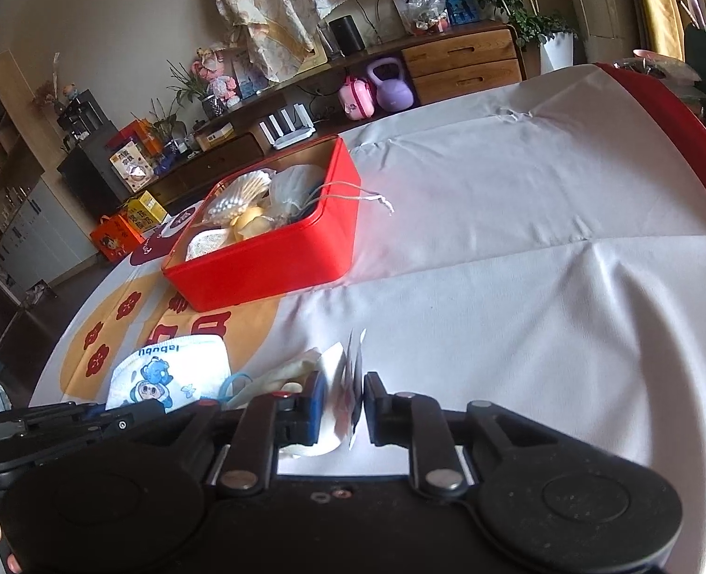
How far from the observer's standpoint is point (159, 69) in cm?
161.0

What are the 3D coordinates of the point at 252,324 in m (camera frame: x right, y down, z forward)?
(-0.085, 0.032, 0.287)

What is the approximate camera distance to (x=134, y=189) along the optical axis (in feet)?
6.353

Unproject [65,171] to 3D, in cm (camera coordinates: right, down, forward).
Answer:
(-207.9, -87.0, 178.9)

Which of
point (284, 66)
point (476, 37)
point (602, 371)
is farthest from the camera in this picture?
point (284, 66)

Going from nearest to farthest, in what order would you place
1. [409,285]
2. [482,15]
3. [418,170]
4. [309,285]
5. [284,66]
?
[409,285] < [309,285] < [418,170] < [482,15] < [284,66]

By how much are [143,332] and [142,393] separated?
202 millimetres

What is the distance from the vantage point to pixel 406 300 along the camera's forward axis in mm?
240

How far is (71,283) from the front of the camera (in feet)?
8.412

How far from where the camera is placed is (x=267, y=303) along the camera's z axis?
294mm

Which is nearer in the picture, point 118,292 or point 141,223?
point 118,292

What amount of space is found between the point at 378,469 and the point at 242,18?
1862 millimetres

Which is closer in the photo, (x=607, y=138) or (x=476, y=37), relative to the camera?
(x=607, y=138)

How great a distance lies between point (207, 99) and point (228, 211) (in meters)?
1.704

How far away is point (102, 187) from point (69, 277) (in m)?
1.596

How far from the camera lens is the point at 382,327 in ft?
0.764

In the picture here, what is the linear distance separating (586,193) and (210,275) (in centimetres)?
34.1

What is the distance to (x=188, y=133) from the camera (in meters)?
1.936

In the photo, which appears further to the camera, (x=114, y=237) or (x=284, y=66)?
(x=114, y=237)

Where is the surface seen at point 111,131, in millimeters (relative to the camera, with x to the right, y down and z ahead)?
(-1718, -1136, 1870)

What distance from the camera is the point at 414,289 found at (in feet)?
0.796

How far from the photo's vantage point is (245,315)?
29.9 cm

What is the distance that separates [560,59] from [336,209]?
5.159 feet
